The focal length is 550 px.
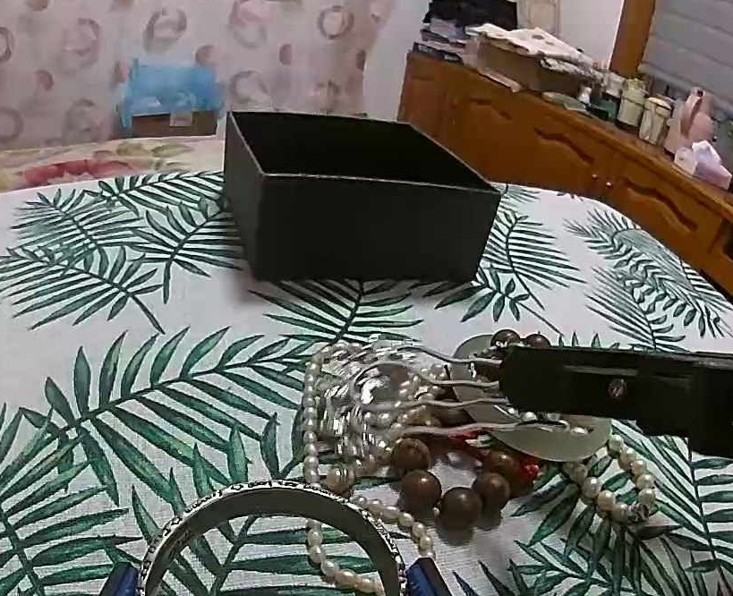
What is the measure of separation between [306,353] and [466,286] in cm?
12.0

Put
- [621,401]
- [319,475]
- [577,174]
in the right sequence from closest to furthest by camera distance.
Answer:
1. [621,401]
2. [319,475]
3. [577,174]

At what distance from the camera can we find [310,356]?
228mm

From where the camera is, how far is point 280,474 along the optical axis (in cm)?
17.2

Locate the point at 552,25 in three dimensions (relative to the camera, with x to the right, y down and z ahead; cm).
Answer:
(78.3, -114.8, 198.0)

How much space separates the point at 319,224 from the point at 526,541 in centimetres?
16.8

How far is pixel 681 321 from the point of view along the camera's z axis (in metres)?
0.36

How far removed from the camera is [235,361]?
0.709 ft

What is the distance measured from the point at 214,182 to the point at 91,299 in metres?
0.16

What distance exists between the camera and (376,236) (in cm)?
27.7

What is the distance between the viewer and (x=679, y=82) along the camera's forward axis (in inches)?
65.27

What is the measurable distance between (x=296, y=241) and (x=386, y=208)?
4.6cm

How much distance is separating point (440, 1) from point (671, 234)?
1.41m

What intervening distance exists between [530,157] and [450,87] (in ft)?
1.73

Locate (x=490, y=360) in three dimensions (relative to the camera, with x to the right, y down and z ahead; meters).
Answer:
(0.049, 0.023, 0.210)

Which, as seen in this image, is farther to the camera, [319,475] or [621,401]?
[319,475]

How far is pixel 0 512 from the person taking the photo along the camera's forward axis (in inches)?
5.24

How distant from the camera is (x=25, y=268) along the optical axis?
0.25 meters

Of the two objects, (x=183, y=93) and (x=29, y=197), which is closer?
(x=29, y=197)

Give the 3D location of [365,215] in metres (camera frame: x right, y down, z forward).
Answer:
(0.000, -0.040, 0.267)

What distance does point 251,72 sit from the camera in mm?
2024

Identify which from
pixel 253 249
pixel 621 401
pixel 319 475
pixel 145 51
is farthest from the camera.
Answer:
pixel 145 51

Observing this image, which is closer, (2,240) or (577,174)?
(2,240)
